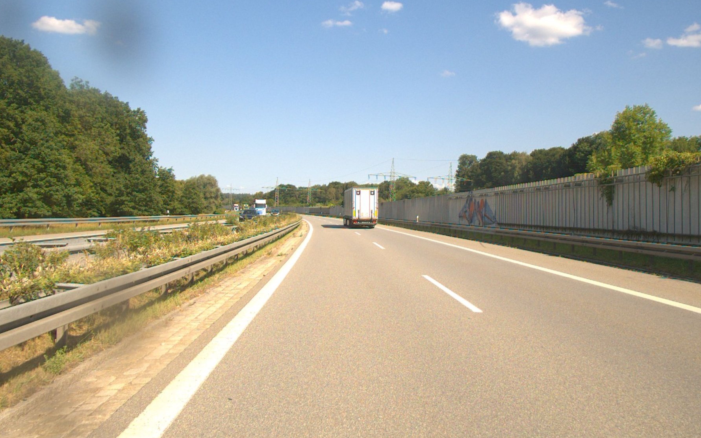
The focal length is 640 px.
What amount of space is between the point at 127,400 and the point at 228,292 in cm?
700

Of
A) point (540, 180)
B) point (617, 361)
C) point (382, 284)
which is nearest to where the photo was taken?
point (617, 361)

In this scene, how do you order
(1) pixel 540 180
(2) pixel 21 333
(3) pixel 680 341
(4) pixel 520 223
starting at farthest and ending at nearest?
1. (4) pixel 520 223
2. (1) pixel 540 180
3. (3) pixel 680 341
4. (2) pixel 21 333

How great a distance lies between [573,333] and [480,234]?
1247 inches

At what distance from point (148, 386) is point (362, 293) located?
678 cm

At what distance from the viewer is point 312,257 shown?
863 inches

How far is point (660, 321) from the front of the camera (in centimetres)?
904

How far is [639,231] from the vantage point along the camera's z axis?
22.6 m

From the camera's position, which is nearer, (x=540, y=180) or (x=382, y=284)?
(x=382, y=284)

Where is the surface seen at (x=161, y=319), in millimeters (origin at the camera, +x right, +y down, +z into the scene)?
(-2684, 1354, 9037)

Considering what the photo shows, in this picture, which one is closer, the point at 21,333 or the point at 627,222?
the point at 21,333

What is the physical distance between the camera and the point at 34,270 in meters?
6.86

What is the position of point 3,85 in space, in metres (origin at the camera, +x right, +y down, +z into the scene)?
(-42.27, -15.52, 77.44)

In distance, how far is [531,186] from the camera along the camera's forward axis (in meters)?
34.7

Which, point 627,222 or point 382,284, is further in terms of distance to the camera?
point 627,222

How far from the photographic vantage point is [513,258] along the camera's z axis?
21425mm

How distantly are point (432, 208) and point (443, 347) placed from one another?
5756 centimetres

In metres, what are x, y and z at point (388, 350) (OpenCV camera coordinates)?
(0.44, 1.41, 7.21)

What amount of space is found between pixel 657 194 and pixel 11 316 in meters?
21.1

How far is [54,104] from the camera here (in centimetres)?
7850

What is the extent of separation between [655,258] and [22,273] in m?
16.9

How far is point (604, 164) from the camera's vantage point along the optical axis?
29.5m

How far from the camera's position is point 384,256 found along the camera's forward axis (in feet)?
72.5
